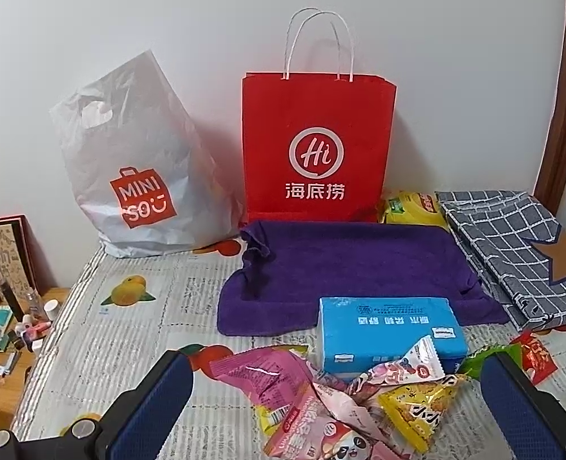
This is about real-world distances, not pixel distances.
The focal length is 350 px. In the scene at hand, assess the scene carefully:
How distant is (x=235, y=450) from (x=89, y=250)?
627 mm

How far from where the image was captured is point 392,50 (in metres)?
0.56

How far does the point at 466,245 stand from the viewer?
539 millimetres

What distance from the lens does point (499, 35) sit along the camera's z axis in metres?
0.53

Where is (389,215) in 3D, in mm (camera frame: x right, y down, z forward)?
(188, -27, 593)

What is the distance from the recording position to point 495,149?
650 mm

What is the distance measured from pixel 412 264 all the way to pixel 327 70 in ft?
1.22

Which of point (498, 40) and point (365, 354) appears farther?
point (498, 40)

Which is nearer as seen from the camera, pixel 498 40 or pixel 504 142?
pixel 498 40

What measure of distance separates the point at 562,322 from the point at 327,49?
0.59 metres

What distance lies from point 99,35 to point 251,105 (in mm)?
361

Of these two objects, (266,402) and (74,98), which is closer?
(266,402)

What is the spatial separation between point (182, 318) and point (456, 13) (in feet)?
2.32

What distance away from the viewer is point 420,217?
23.39 inches

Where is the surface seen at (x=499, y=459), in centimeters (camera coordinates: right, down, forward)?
(20.4, 22.5, 23.4)

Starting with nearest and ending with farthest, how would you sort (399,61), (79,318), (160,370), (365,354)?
1. (160,370)
2. (365,354)
3. (79,318)
4. (399,61)

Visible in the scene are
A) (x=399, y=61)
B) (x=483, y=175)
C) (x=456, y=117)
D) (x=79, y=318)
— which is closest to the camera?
(x=79, y=318)

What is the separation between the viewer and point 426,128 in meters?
0.63

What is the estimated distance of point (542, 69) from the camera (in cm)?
55.1

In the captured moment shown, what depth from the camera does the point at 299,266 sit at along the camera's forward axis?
527mm

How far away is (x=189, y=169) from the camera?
0.49m

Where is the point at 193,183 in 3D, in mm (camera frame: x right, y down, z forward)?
(-135, -70, 504)

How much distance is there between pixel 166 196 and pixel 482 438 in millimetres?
516
